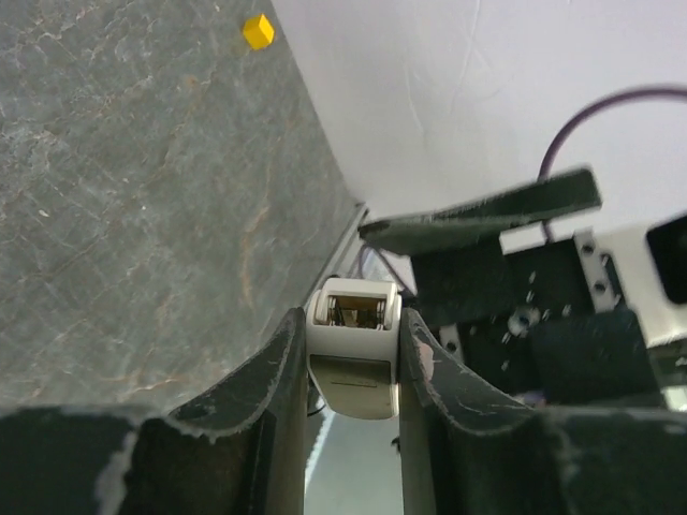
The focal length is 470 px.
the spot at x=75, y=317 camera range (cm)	30.1
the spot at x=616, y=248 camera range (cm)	22.8
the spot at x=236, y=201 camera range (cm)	47.7
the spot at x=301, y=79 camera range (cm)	67.1
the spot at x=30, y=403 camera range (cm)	26.7
